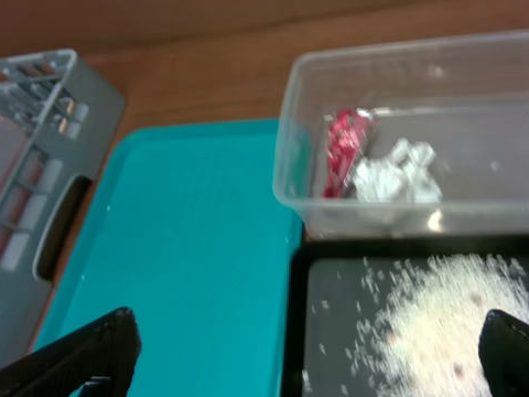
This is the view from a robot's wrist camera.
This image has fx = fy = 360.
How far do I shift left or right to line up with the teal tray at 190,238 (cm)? From here, 15.0 cm to the left.
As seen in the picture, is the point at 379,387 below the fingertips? Yes.
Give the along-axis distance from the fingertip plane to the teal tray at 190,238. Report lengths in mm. That'd be 314 mm.
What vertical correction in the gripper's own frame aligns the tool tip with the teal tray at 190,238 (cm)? Move the gripper 16.3 cm down.
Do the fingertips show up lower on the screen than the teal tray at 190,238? Yes.
